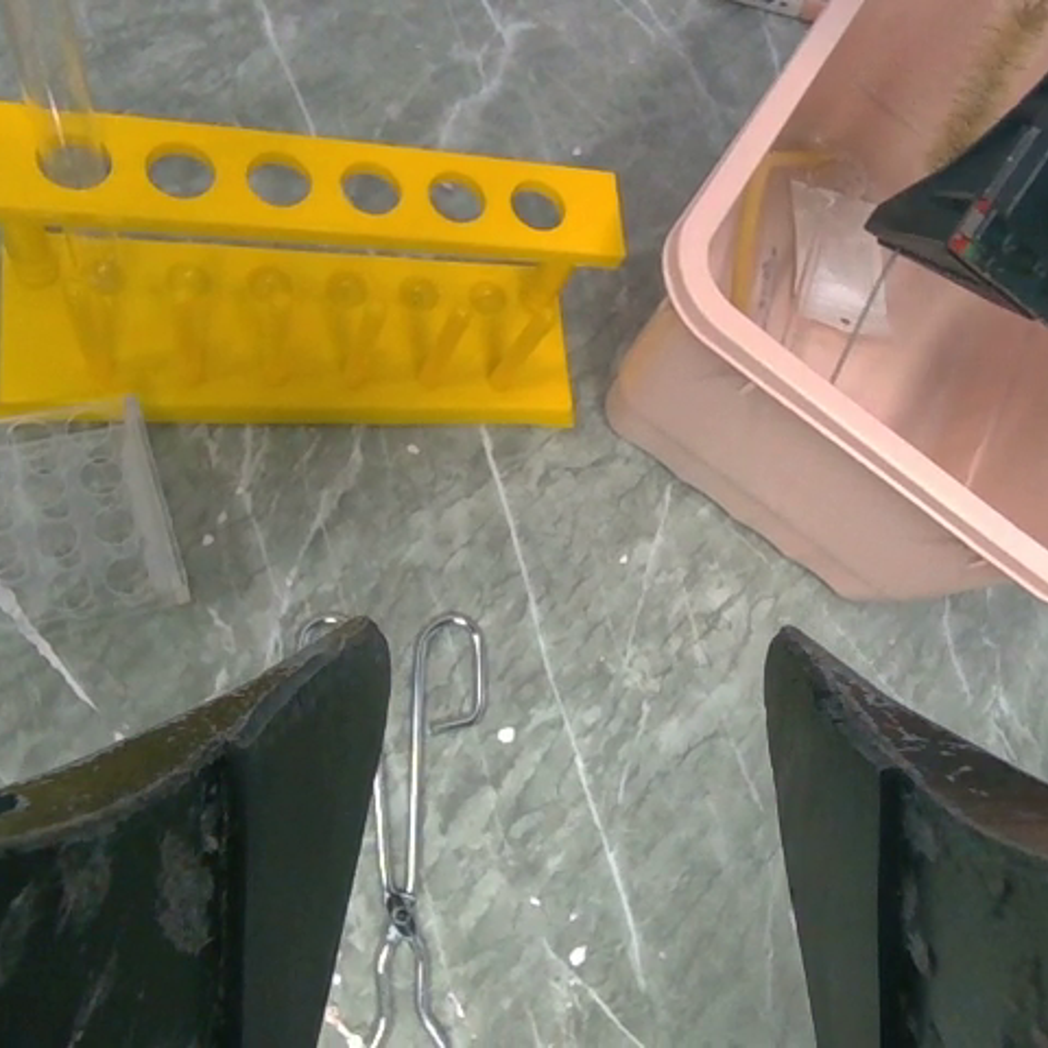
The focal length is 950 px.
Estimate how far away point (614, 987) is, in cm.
39.0
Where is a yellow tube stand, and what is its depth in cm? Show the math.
Location: (324, 304)
Edges: (1, 256), (566, 279)
Size in the image = √((566 − 1)² + (279 − 256)²) = 565 px
True size ≈ 21.6 cm
Depth = focal length × true size ÷ size in the image = 950 × 21.6 ÷ 565 = 36.3 cm
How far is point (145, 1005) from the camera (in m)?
0.072
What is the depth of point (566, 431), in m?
0.449
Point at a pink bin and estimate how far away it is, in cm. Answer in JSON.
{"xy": [939, 474], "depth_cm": 33.5}
